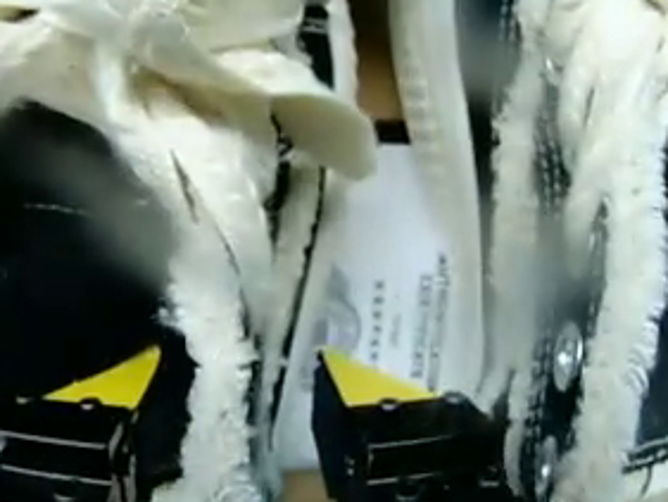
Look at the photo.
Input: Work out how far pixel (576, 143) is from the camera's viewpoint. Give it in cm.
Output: 7.5
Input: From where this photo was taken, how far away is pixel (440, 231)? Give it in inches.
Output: 5.9
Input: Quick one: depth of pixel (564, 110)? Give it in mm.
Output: 78
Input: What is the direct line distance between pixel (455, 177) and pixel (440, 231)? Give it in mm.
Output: 27
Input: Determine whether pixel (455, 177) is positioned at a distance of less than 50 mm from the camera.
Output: no
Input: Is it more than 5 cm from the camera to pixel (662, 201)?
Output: yes
